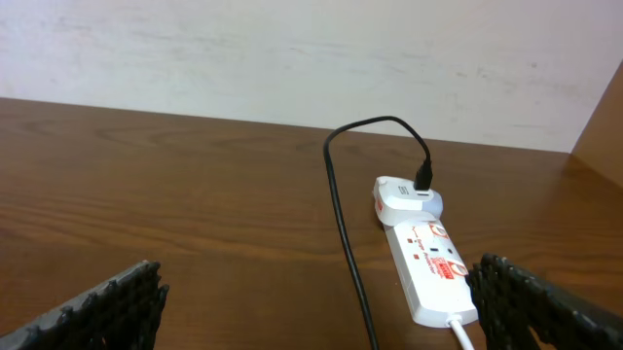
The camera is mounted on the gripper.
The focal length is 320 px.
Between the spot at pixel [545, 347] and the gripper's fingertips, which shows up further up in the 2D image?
In the 2D image, the gripper's fingertips appear further up.
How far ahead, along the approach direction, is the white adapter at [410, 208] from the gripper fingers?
Roughly 22.7 cm ahead of the tips.
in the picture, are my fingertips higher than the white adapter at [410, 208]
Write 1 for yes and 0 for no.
0.
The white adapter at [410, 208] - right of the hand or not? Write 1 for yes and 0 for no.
1
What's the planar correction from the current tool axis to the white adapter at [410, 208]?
Move 10.9 cm to the right and 10.7 cm down.
